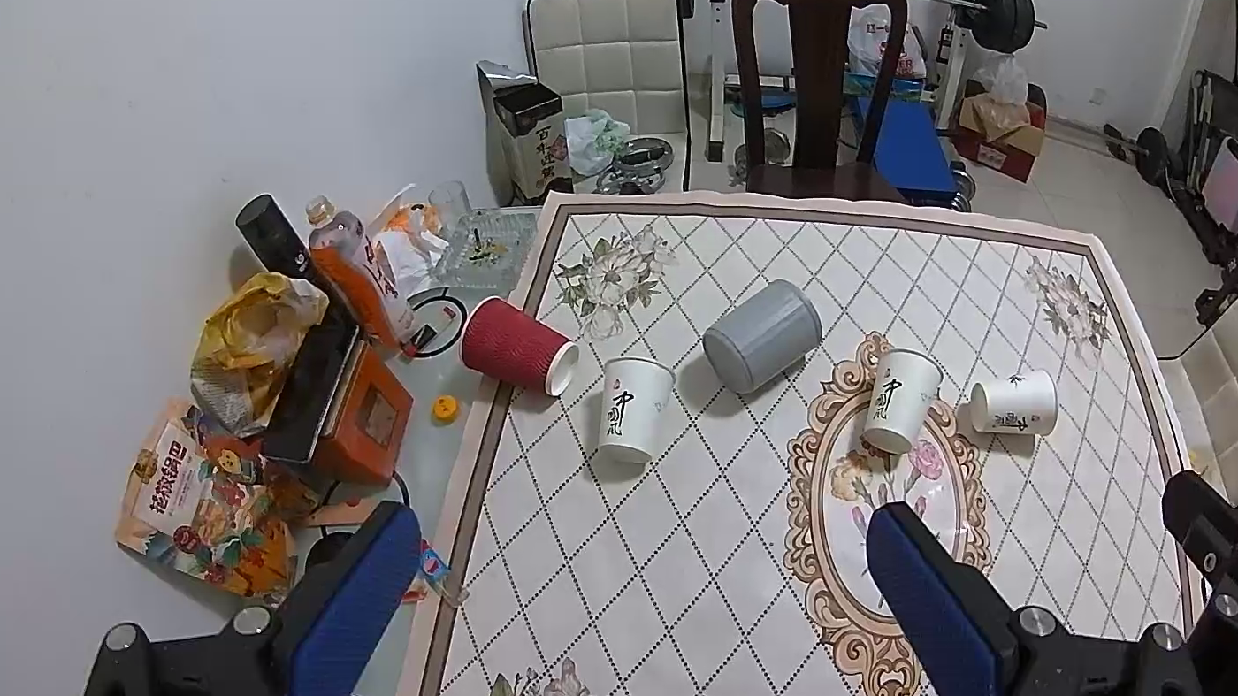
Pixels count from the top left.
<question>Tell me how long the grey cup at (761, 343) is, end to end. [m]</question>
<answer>I'd guess 0.126 metres.</answer>
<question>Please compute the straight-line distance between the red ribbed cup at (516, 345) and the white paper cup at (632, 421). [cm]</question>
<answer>15.0 centimetres</answer>
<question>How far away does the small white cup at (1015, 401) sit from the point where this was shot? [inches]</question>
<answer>18.5 inches or so.</answer>
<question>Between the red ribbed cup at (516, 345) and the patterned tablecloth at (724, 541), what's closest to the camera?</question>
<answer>I'd say the patterned tablecloth.</answer>
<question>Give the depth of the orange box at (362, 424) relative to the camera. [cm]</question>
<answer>It's 50.9 centimetres away.</answer>
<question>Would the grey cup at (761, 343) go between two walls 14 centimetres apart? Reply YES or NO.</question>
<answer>YES.</answer>
